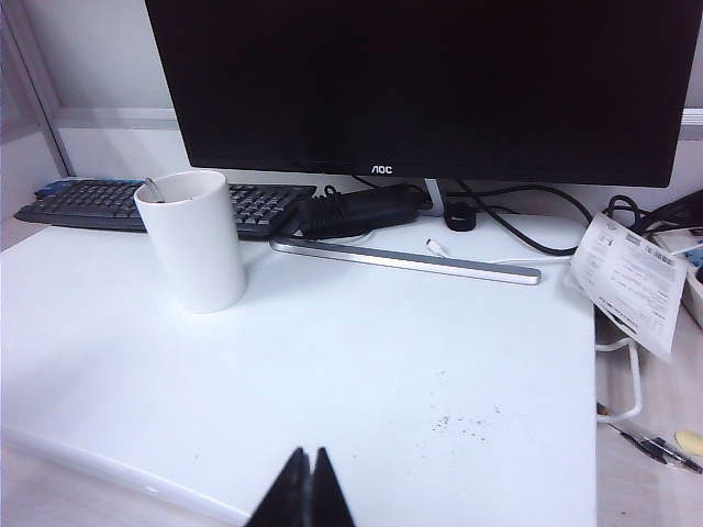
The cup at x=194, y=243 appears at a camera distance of 0.459 m.
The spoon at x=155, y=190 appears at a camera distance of 0.486 m.
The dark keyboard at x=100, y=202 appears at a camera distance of 0.737 m.
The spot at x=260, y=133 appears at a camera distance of 0.584 m.
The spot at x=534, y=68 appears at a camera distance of 0.434 m.
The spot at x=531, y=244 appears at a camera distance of 0.540 m.
